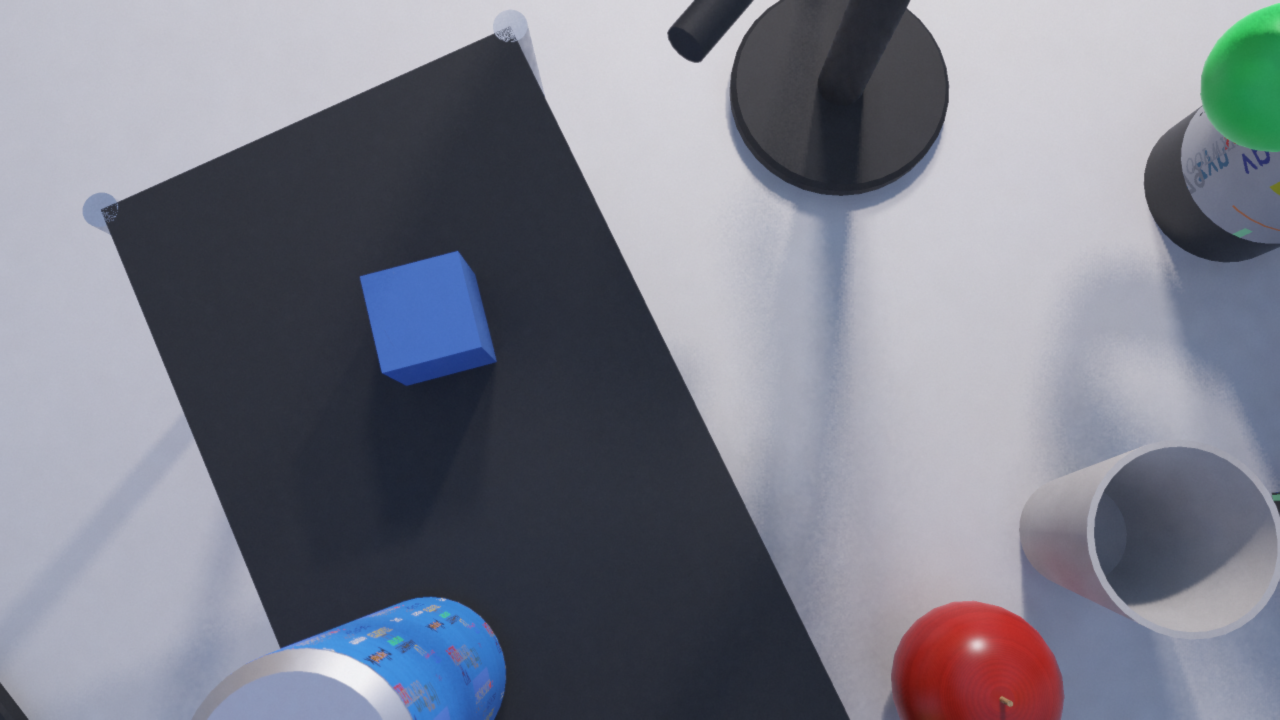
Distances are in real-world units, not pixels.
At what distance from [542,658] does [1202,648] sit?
384mm

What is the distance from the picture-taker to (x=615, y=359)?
13.94 inches

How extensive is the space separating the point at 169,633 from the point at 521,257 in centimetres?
32.5

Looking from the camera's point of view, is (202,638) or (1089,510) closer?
(1089,510)

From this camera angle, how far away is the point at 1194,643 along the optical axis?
1.719 feet

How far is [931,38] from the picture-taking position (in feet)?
1.841

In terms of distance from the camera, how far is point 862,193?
1.834 feet

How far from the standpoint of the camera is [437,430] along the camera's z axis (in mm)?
351

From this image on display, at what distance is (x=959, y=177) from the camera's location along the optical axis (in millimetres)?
563

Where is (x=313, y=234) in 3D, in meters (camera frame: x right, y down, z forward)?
(-0.120, -0.046, 0.362)

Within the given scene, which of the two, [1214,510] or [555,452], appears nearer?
[555,452]

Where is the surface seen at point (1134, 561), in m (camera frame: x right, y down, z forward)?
(0.259, 0.105, 0.515)

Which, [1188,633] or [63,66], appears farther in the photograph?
[63,66]

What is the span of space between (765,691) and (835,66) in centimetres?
32.9

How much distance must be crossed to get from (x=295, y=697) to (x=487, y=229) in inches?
7.68

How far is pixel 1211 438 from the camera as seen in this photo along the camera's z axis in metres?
0.540

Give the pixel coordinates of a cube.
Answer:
(427, 319)

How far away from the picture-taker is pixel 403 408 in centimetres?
35.2
